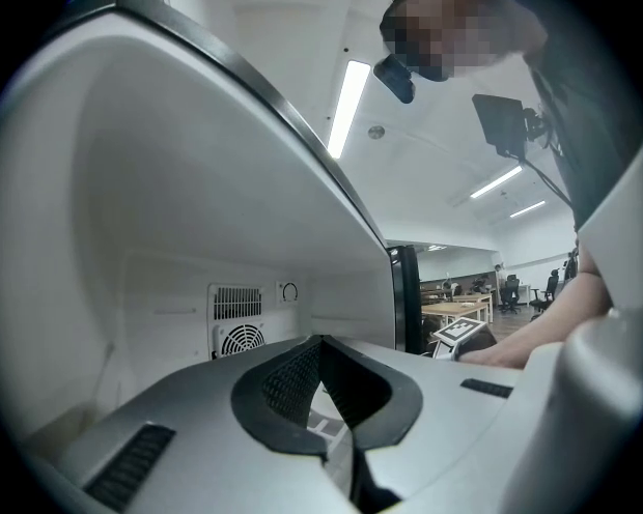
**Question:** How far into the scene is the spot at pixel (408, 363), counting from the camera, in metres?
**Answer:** Somewhere near 0.065 m.

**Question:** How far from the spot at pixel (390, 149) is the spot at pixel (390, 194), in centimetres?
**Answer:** Somewhere around 101.4 cm.

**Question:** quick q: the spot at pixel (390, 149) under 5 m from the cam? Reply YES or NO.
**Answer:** YES

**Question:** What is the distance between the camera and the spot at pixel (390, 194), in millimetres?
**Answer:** Approximately 3125 mm.

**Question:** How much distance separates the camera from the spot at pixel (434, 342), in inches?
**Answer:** Approximately 8.1 in.

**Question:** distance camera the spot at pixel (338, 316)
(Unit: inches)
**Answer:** Roughly 12.9 in.

